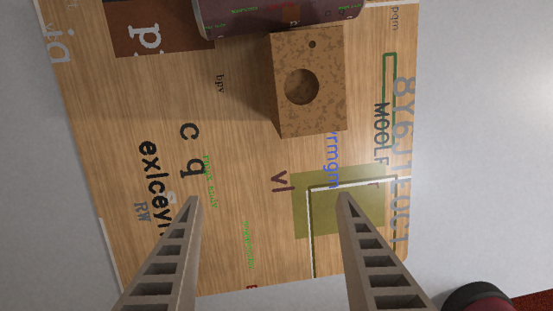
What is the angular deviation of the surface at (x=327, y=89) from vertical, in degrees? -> 90
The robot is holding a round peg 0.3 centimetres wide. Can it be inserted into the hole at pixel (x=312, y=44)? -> yes
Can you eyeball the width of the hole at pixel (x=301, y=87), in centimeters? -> 2.6
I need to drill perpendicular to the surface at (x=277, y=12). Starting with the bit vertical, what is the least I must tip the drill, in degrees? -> 37
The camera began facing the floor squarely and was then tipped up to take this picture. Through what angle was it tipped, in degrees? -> 19
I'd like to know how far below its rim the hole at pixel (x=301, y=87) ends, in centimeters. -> 1.3
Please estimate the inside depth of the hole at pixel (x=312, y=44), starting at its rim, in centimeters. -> 0.4
